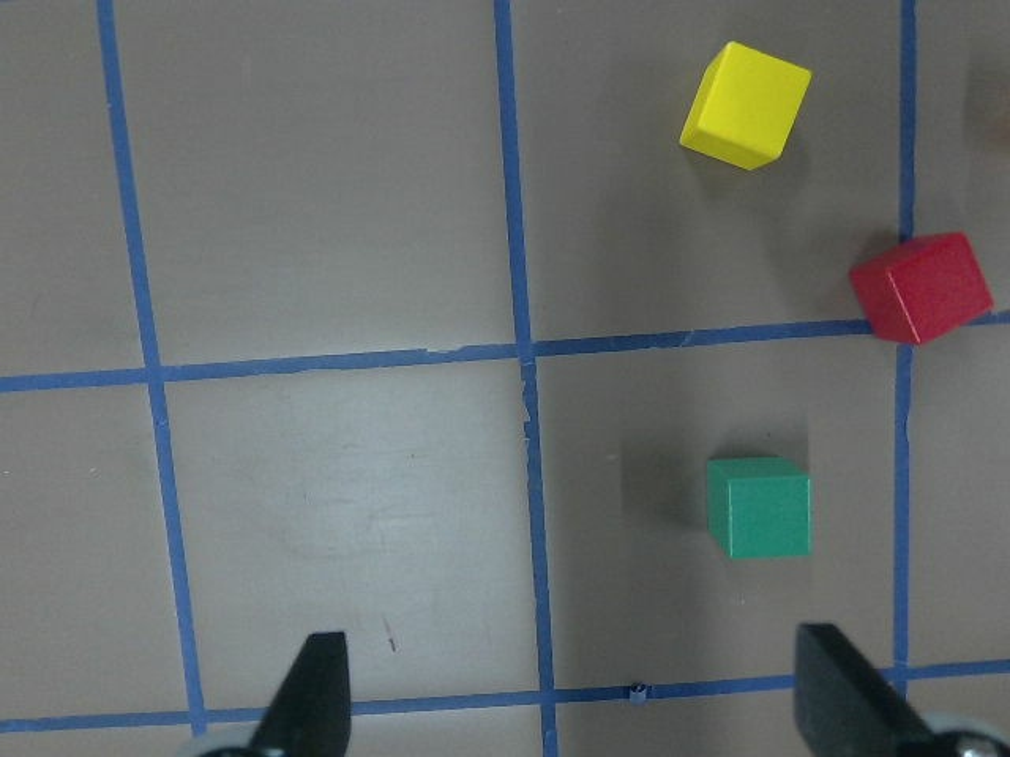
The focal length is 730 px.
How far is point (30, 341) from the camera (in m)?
0.467
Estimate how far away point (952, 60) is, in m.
0.443
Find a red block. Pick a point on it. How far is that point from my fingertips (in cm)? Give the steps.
Where the fingertips would meet: at (566, 643), depth ≈ 16.0 cm
Red block: at (920, 290), depth ≈ 41.3 cm
Ahead = object depth - fingertip depth = 41.3 - 16.0 = 25.3 cm
Right of the fingertips ≈ 22.0 cm
Down from the fingertips ≈ -10.9 cm
Distance = √(ahead² + right² + down²) = √(25.3² + 22.0² + (-10.9)²) = 35.3 cm
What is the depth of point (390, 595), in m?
0.490
